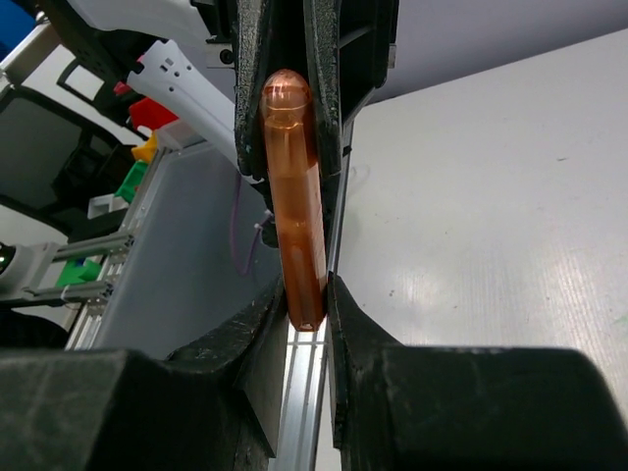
The range offset of the point at (x=462, y=310) beyond the point at (x=256, y=437) is 0.38 m.
The actual distance between the point at (x=256, y=437) and the point at (x=102, y=329) is close to 0.80 m.
The point at (x=102, y=329) appears at a camera distance of 0.74 m.
The camera is separated from the point at (x=35, y=83) by 1.67 m.
Relative to the camera, the point at (x=530, y=279) sits at a depth of 0.44 m.
Looking through the camera, the point at (x=39, y=304) is about 0.87 m away.
The image puts the point at (x=368, y=66) at a depth of 0.14 m.
